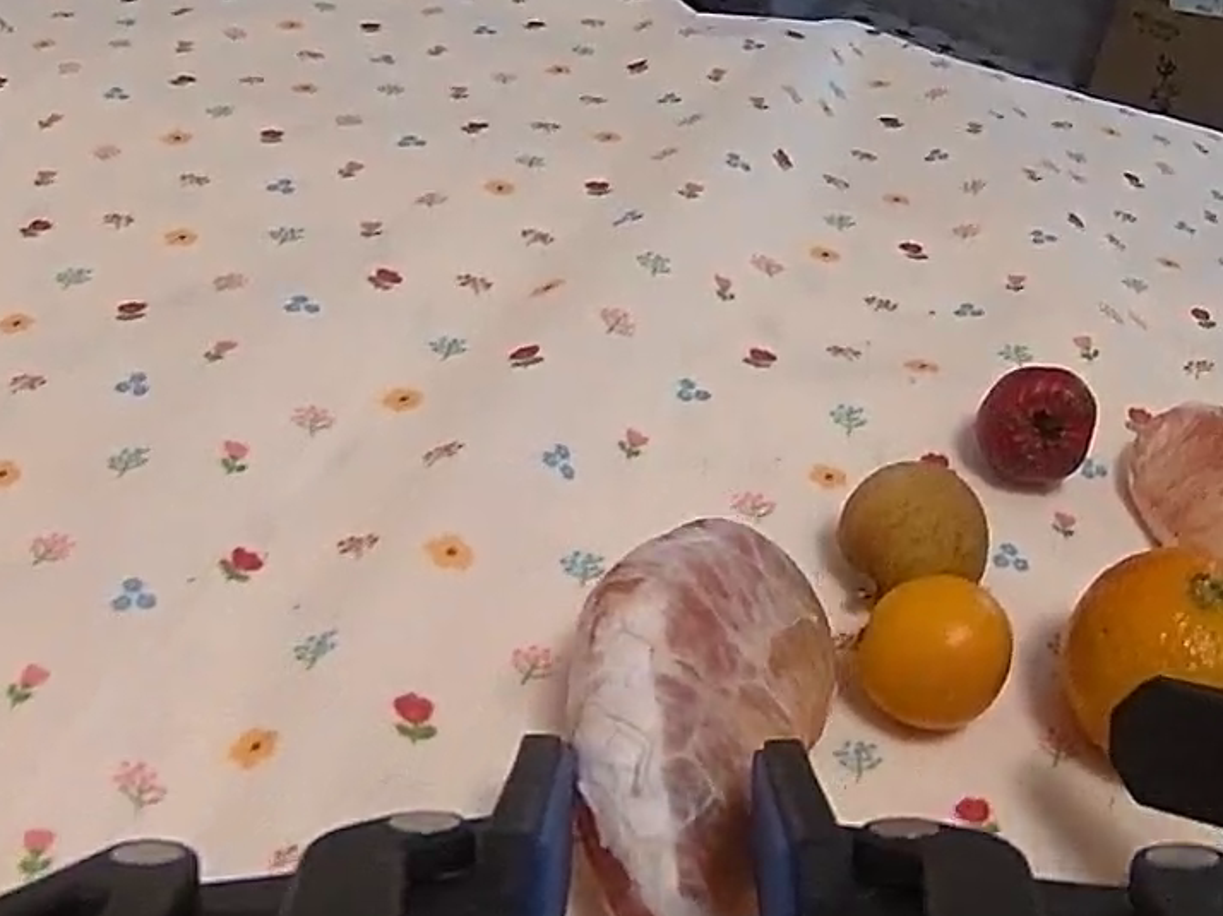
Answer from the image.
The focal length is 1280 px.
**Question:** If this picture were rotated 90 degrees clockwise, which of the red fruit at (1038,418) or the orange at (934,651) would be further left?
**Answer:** the orange

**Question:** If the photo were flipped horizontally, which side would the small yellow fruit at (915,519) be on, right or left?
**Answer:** left

